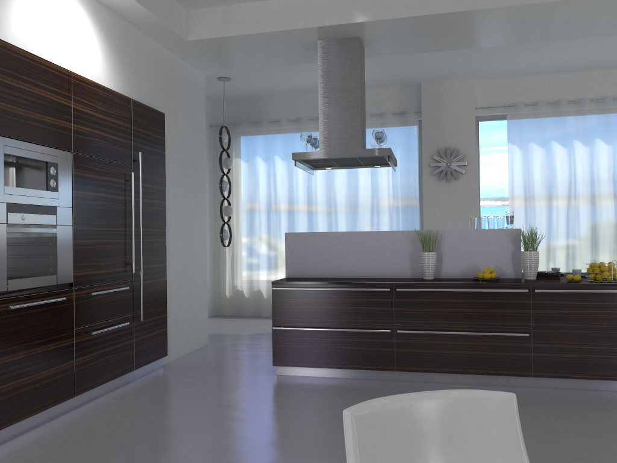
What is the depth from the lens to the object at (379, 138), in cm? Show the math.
Opposite edges: (379, 129), (379, 147)
True span parallel to the image plane ~ 18.3 cm
Span in pixels = 147 - 129 = 18 px
Focal length ~ 530 px
Depth = focal length * true span / span in pixels = 530 * 18.3 / 18 = 538.8 cm
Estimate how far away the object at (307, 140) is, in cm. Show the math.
Opposite edges: (307, 132), (305, 151)
True span parallel to the image plane ~ 19.3 cm
Span in pixels = sqrt((307 - 305)**2 + (151 - 132)**2) = 19 px
Depth = focal length * true span / span in pixels = 530 * 19.3 / 19 = 538.4 cm
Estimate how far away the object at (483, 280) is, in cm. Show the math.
Opposite edges: (473, 279), (501, 279)
True span parallel to the image plane ~ 24.0 cm
Span in pixels = 501 - 473 = 28 px
Depth = focal length * true span / span in pixels = 530 * 24.0 / 28 = 454.3 cm
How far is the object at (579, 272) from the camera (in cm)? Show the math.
Opposite edges: (567, 271), (589, 272)
True span parallel to the image plane ~ 20.7 cm
Span in pixels = sqrt((589 - 567)**2 + (272 - 271)**2) = 22 px
Depth = focal length * true span / span in pixels = 530 * 20.7 / 22 = 498.7 cm
